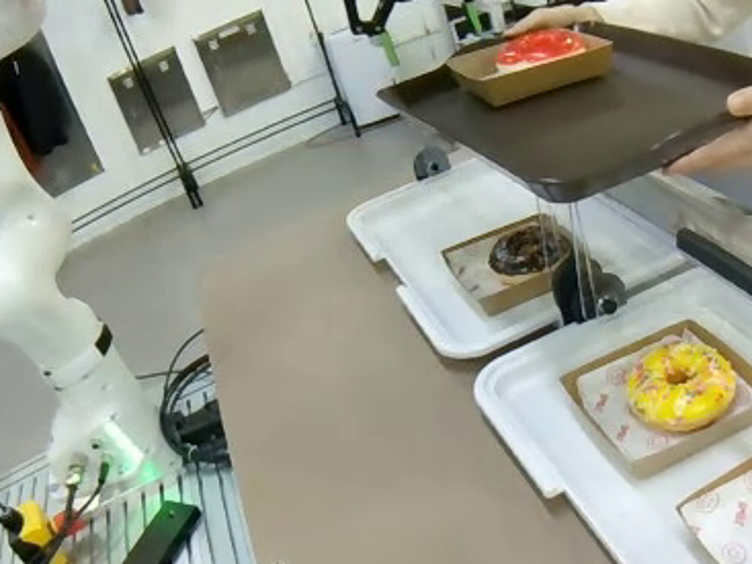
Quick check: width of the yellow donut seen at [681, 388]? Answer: That'd be about 0.10 m.
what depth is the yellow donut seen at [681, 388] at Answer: The camera is 0.60 m from the yellow donut seen at [681, 388].
